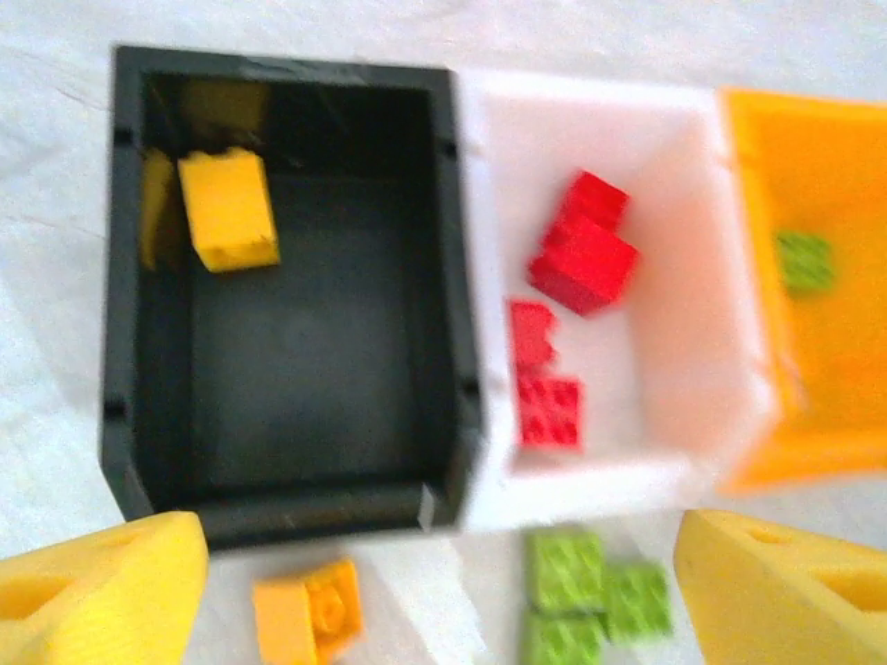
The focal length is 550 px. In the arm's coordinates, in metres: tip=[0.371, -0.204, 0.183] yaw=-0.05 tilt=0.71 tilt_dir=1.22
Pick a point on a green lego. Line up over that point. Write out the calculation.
Green lego: at (564, 571)
Spot straight below the gripper: (361, 492)
Offset right in the image ~ 0.095 m
Offset up in the image ~ -0.038 m
Image right, in the arm's axes = (cos(yaw), sin(yaw)) = (cos(-0.05), sin(-0.05)) = (0.999, -0.050)
Image up, in the arm's axes = (-sin(yaw), cos(yaw)) = (0.050, 0.999)
Move = offset right * image right + offset up * image up = 0.095 * (0.999, -0.050) + (-0.038) * (0.050, 0.999) = (0.093, -0.043) m
Goal = tip + move = (0.371, -0.204) + (0.093, -0.043) = (0.464, -0.247) m
Length of the move = sqrt(0.093**2 + (-0.043)**2) = 0.102 m
Lined up to begin with (within 0.02 m)? 0.102 >= 0.02, so no
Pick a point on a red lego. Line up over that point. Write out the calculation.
Red lego: at (534, 319)
Spot straight below the gripper: (361, 492)
Offset right in the image ~ 0.077 m
Offset up in the image ~ 0.073 m
Image right, in the arm's axes = (cos(yaw), sin(yaw)) = (cos(-0.05), sin(-0.05)) = (0.999, -0.050)
Image up, in the arm's axes = (-sin(yaw), cos(yaw)) = (0.050, 0.999)
Move = offset right * image right + offset up * image up = 0.077 * (0.999, -0.050) + 0.073 * (0.050, 0.999) = (0.081, 0.069) m
Goal = tip + move = (0.371, -0.204) + (0.081, 0.069) = (0.452, -0.135) m
Length of the move = sqrt(0.081**2 + 0.069**2) = 0.106 m
Lined up to begin with (within 0.02 m)? 0.106 >= 0.02, so no
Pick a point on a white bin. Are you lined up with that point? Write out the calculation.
White bin: at (670, 363)
Spot straight below the gripper: (361, 492)
Offset right in the image ~ 0.148 m
Offset up in the image ~ 0.055 m
Image right, in the arm's axes = (cos(yaw), sin(yaw)) = (cos(-0.05), sin(-0.05)) = (0.999, -0.050)
Image up, in the arm's axes = (-sin(yaw), cos(yaw)) = (0.050, 0.999)
Move = offset right * image right + offset up * image up = 0.148 * (0.999, -0.050) + 0.055 * (0.050, 0.999) = (0.151, 0.048) m
Goal = tip + move = (0.371, -0.204) + (0.151, 0.048) = (0.522, -0.156) m
Length of the move = sqrt(0.151**2 + 0.048**2) = 0.158 m
Lined up (within 0.02 m)? 0.158 >= 0.02, so no
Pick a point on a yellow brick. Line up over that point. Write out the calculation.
Yellow brick: at (223, 186)
Spot straight below the gripper: (361, 492)
Offset right in the image ~ -0.059 m
Offset up in the image ~ 0.123 m
Image right, in the arm's axes = (cos(yaw), sin(yaw)) = (cos(-0.05), sin(-0.05)) = (0.999, -0.050)
Image up, in the arm's axes = (-sin(yaw), cos(yaw)) = (0.050, 0.999)
Move = offset right * image right + offset up * image up = -0.059 * (0.999, -0.050) + 0.123 * (0.050, 0.999) = (-0.053, 0.126) m
Goal = tip + move = (0.371, -0.204) + (-0.053, 0.126) = (0.318, -0.078) m
Length of the move = sqrt((-0.053)**2 + 0.126**2) = 0.137 m
Lined up to begin with (within 0.02 m)? 0.137 >= 0.02, so no
